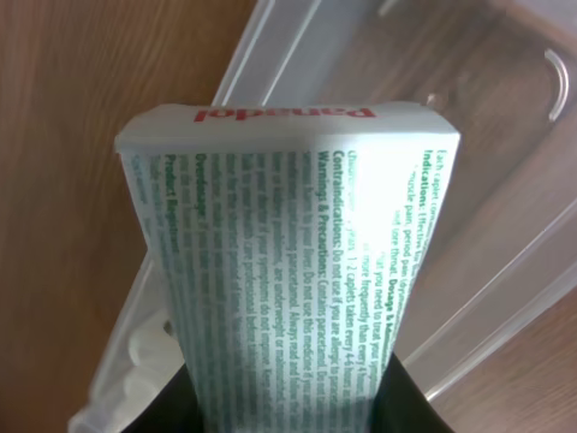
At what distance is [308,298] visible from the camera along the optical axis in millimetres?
65

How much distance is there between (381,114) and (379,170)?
0.01m

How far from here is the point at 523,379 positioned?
0.797 ft

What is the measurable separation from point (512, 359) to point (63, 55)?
37.9 centimetres

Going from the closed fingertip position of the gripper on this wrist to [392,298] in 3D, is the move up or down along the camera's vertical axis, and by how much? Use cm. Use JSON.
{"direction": "up", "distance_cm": 2.1}

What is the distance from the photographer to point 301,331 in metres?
0.07

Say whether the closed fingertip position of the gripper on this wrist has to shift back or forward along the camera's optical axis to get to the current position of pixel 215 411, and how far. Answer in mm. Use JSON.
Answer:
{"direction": "back", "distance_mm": 21}

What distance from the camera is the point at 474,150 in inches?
8.39

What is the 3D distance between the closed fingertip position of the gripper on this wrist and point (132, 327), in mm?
145

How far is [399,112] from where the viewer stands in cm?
6.3

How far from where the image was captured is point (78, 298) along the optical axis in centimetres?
37.9

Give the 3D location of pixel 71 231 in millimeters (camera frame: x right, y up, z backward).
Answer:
(-201, -14, -352)

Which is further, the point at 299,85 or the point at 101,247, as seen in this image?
the point at 101,247

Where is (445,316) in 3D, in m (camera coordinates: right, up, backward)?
(0.098, -0.063, -0.248)

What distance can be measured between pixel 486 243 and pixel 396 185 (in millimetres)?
194

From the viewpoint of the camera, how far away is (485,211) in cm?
22.1

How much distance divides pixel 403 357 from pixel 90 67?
1.014 feet

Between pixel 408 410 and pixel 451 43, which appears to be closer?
pixel 408 410

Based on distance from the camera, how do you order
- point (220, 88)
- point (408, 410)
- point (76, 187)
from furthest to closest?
point (76, 187), point (220, 88), point (408, 410)

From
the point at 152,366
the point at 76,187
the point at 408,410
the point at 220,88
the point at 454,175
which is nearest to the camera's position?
the point at 408,410

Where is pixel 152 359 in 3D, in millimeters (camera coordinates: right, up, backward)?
(-71, -74, -198)

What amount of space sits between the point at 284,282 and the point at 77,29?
12.03 inches

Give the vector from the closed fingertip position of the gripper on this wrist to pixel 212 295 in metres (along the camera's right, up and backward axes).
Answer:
(-0.008, 0.021, 0.030)

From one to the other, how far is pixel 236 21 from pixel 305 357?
224mm

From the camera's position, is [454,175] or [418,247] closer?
[418,247]

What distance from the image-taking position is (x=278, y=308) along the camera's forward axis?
0.07m

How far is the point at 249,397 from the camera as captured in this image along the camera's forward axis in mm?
73
